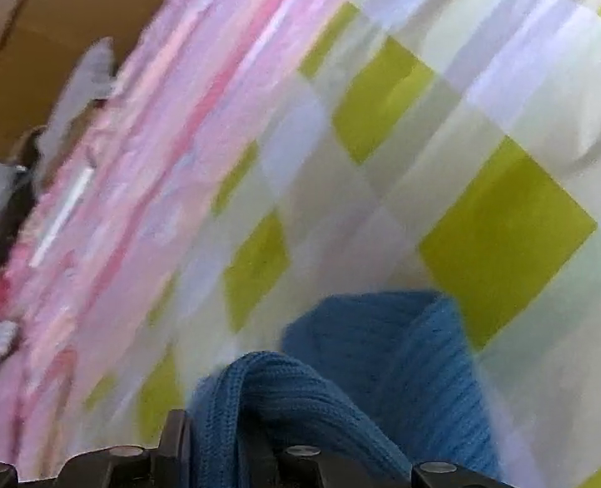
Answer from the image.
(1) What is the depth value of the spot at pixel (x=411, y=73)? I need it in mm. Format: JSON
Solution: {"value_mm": 273}
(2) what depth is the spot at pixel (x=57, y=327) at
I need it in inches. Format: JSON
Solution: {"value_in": 30.1}
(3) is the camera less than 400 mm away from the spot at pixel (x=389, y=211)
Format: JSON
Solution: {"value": true}
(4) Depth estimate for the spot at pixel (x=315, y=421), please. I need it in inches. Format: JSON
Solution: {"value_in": 5.0}
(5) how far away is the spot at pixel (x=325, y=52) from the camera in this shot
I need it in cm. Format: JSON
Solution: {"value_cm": 36.9}
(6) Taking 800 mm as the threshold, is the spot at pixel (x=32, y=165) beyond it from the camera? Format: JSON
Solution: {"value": true}
